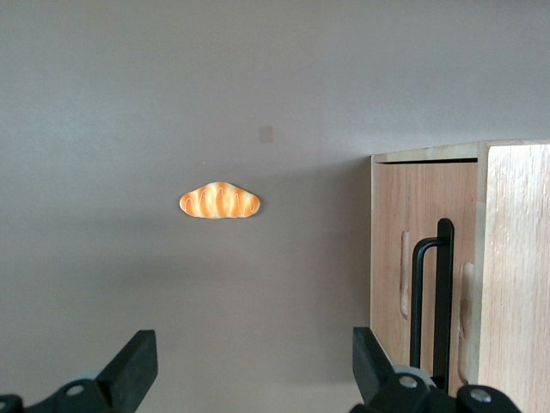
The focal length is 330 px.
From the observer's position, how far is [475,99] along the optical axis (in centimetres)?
58.2

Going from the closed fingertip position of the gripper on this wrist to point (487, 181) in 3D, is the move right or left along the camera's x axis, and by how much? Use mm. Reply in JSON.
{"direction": "right", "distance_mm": 183}

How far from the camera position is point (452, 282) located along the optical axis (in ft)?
1.10

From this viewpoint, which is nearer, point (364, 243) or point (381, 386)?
point (381, 386)

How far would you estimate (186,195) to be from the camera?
1.873 feet

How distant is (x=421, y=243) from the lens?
1.129 feet

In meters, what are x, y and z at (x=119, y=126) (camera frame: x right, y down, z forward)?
(-0.275, -0.149, 0.577)

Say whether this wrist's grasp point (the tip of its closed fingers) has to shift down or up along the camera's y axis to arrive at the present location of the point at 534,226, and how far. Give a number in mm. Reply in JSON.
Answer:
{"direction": "up", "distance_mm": 40}

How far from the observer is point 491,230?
27.5 centimetres

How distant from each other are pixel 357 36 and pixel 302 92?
130mm

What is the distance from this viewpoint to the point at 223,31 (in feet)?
1.83

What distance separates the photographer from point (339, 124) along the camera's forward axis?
0.58 metres

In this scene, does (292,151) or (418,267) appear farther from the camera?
(292,151)

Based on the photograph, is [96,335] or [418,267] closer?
[418,267]

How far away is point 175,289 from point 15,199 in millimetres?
326

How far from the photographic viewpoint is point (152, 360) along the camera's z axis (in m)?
0.14

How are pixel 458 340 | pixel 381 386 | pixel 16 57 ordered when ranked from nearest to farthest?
pixel 381 386
pixel 458 340
pixel 16 57

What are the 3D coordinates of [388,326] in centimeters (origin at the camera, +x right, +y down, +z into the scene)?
(17.7, 18.4, 53.2)

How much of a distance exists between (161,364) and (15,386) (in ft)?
0.92

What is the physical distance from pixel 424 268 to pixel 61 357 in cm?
66.5

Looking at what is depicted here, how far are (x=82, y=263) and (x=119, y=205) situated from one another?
0.13m

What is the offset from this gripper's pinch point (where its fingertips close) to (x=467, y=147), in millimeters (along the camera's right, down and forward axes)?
(183, -110, 134)

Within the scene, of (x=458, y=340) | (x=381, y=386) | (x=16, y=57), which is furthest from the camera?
(x=16, y=57)

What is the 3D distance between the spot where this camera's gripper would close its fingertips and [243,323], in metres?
0.49

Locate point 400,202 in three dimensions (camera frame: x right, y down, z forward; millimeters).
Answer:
(172, -13, 469)

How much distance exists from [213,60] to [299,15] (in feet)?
0.54

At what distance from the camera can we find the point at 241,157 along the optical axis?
0.59 m
